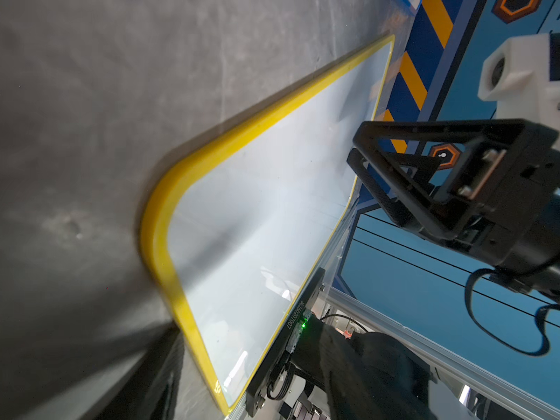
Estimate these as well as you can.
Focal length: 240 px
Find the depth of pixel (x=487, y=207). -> 0.146 m
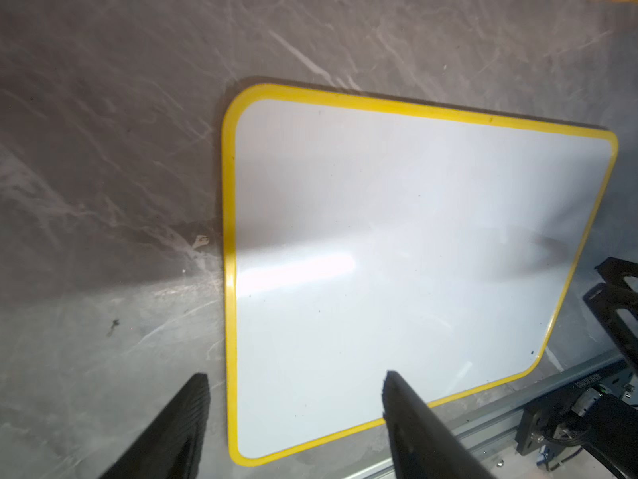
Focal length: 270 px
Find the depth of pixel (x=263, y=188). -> 0.126 m
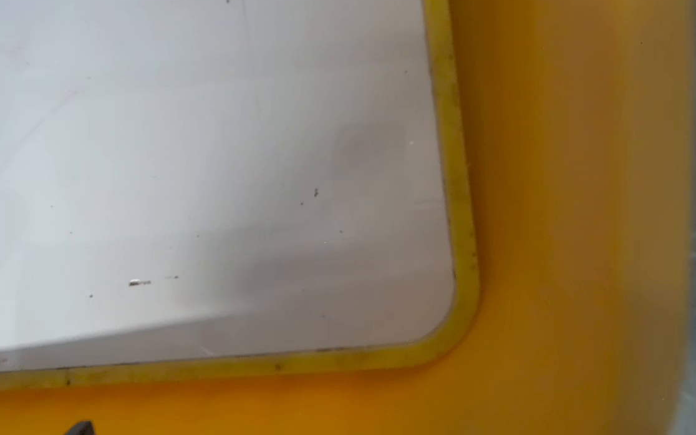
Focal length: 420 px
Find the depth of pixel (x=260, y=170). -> 0.127 m
